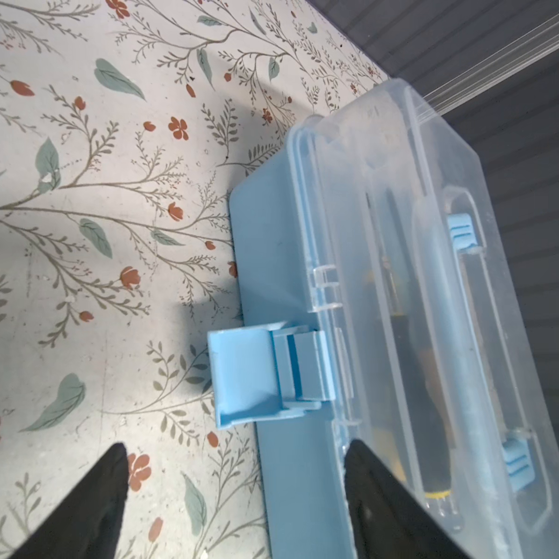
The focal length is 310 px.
[request] Give me the in-plane correction for aiming the gripper at the box at pixel (273, 242). Answer in millimeters.
[reply] About 26 millimeters to the right and 19 millimeters up.
[request] gap between jaw tips and the latch at pixel (243, 372)? Answer in millimeters.
[reply] Around 75 millimeters to the latch at pixel (243, 372).
[request] What is the remaining forward travel for the fingers to reach the box at pixel (273, 242)? Answer in millimeters.
[reply] Close to 125 millimeters.
